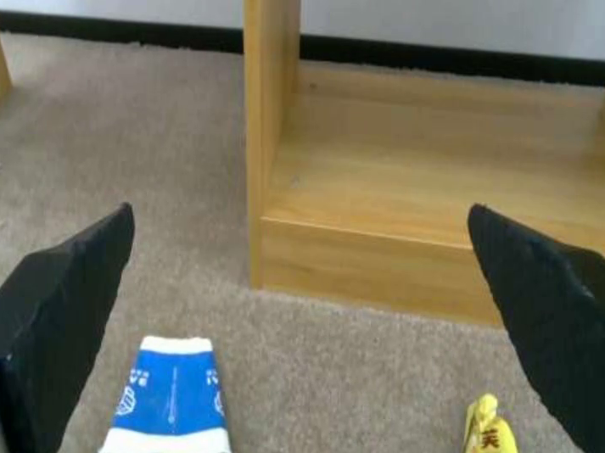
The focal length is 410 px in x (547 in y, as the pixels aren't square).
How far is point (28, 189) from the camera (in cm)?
69.9
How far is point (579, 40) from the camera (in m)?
0.933
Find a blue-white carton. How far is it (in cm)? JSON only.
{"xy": [167, 408], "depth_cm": 42.1}
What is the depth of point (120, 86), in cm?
95.1
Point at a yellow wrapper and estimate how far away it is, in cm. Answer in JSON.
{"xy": [490, 446], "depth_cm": 39.6}
